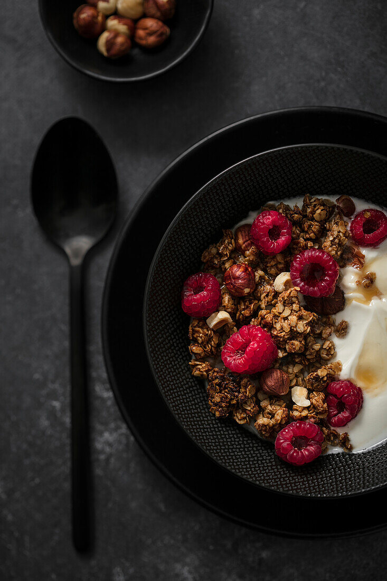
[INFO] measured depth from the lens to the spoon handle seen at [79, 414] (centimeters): 35
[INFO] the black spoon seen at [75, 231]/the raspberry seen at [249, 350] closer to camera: raspberry
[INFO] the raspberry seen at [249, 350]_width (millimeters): 20
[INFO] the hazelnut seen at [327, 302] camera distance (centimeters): 32
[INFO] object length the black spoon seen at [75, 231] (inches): 8
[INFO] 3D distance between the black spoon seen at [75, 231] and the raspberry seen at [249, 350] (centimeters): 11
